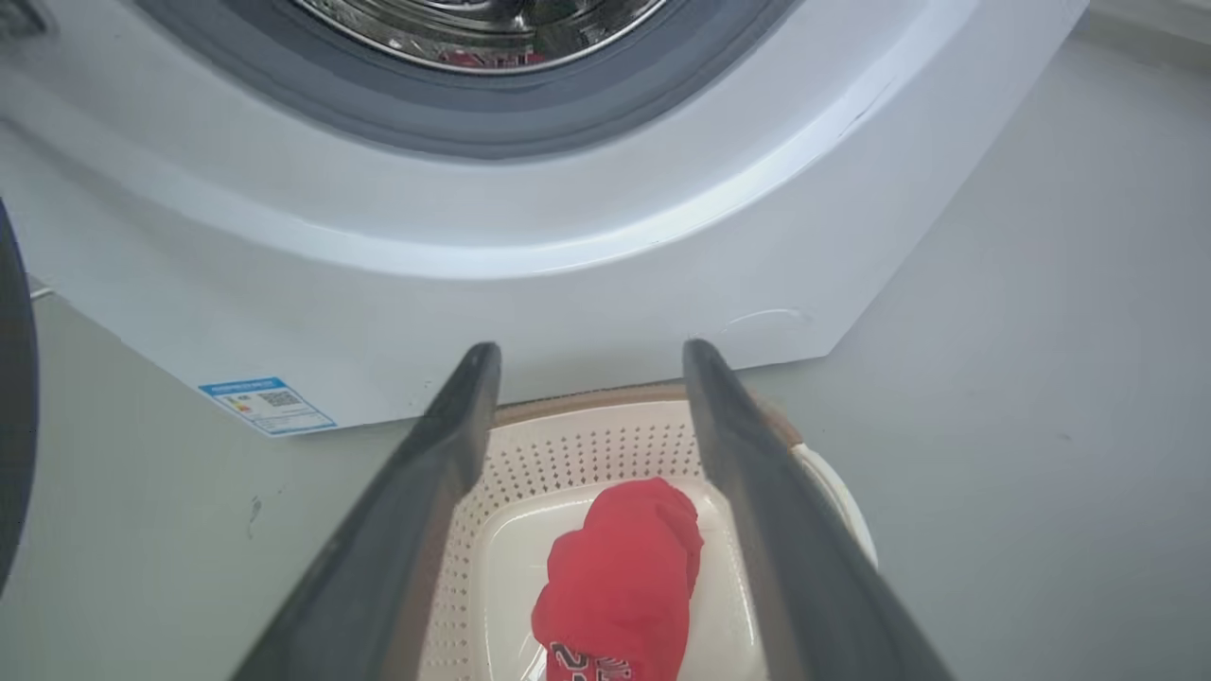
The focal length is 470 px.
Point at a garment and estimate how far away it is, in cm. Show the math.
Position in the image: (620, 578)
Opposite edges: (547, 569), (692, 594)
Apparent size = sqrt((692 - 547)**2 + (594 - 569)**2) = 147 px
True size ~ 11.3 cm
Depth = focal length * true size / apparent size = 470 * 11.3 / 147 = 36.1 cm
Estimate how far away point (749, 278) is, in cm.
37.0
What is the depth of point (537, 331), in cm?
38.8
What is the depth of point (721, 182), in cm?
31.1
